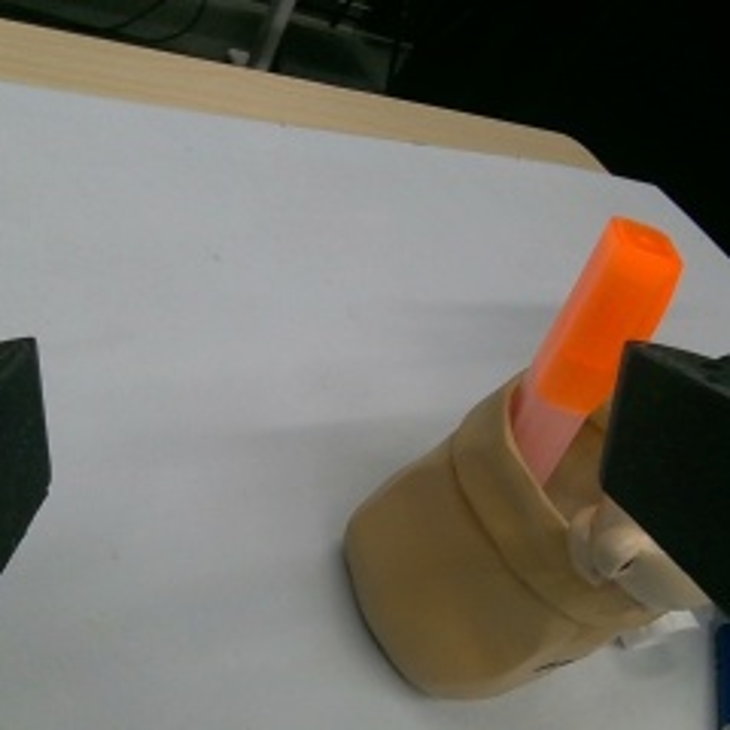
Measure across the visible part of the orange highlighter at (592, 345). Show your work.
Real span ≈ 6.0 cm
Edges: (529, 464), (655, 231)
Span in pixels = √((655 - 529)² + (464 - 231)²) = 265 px
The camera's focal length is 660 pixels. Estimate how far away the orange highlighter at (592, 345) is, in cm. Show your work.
Depth = focal length · real span / span in pixels = 660 · 6.0 / 265 = 14.9 cm
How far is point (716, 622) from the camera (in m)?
0.260
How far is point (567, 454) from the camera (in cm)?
17.0
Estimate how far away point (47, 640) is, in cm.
16.4
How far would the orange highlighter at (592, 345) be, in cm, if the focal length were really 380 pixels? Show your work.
Depth = focal length · real span / span in pixels = 380 · 6.0 / 265 = 8.6 cm
